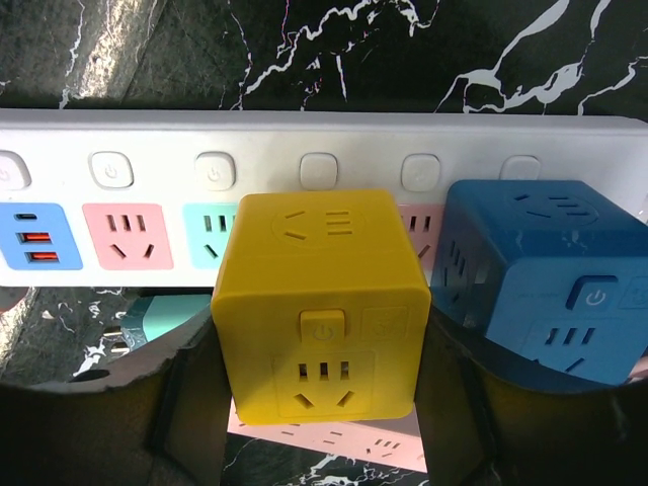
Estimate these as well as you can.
quick one: does the white power strip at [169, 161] move right or left to get to the small yellow charger?
Answer:
right
In this wrist-camera image, is the small yellow charger closer to the camera than the white power strip or farther from it?
Answer:
closer
Does the small yellow charger exceed the width that fits between gripper fingers opened to 10 cm?
Answer:
no
